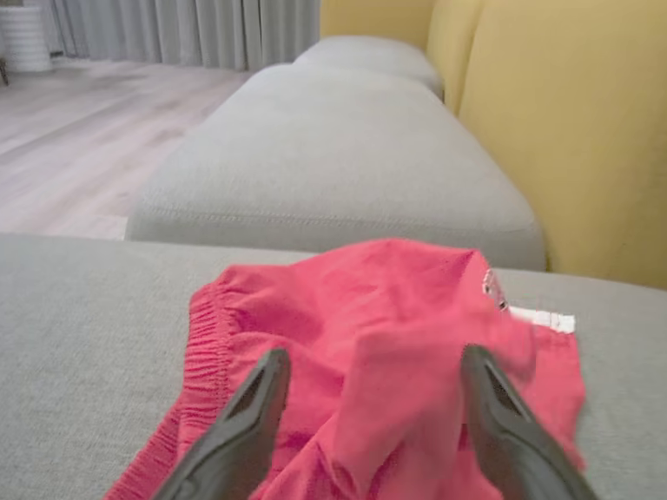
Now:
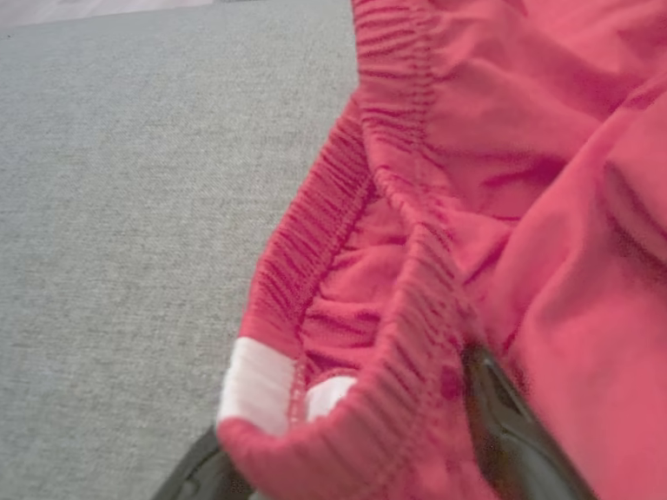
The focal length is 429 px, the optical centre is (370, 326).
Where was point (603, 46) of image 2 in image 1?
[347, 354]
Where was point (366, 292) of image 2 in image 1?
out of view
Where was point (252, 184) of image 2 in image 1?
[115, 430]
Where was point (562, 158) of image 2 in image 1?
[306, 435]
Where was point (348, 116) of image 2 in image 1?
[177, 407]
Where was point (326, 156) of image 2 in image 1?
[163, 428]
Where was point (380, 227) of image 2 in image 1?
hidden
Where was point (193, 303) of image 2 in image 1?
out of view
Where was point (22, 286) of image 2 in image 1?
out of view
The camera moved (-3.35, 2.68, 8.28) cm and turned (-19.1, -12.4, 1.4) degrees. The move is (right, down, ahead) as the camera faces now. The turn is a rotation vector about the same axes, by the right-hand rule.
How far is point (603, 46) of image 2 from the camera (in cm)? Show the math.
Same point in image 1: (347, 354)
Lens distortion: too large to triangulate
Depth by eye ~ 12.5 cm
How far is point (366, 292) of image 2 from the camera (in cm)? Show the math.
Same point in image 1: out of view, so can't triangulate
Depth by eye ~ 10.7 cm
